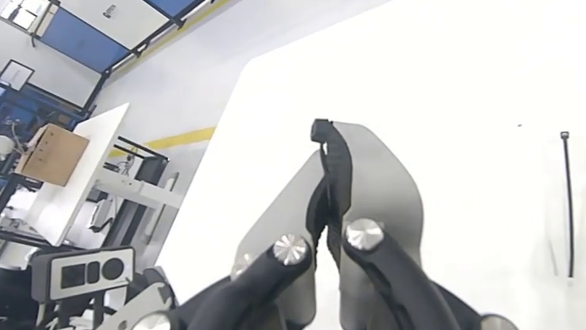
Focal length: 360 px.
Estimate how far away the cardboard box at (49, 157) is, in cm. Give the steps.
True span ≈ 23.5 cm
Edges: (38, 179), (65, 130)
Span in the image = √((65 - 38)² + (179 - 130)²) = 56 px
Depth = focal length × true span / span in the image = 360 × 23.5 / 56 = 151.1 cm
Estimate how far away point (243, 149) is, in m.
0.59
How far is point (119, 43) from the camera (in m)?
4.41
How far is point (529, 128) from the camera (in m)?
0.29
